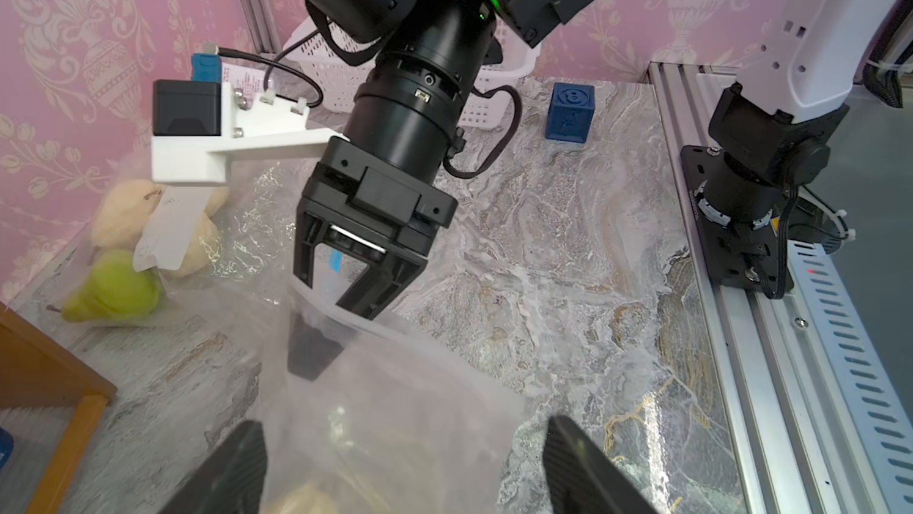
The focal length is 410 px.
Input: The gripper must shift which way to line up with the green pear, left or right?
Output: Looks like left.
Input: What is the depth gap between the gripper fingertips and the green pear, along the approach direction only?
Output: Close to 248 mm.
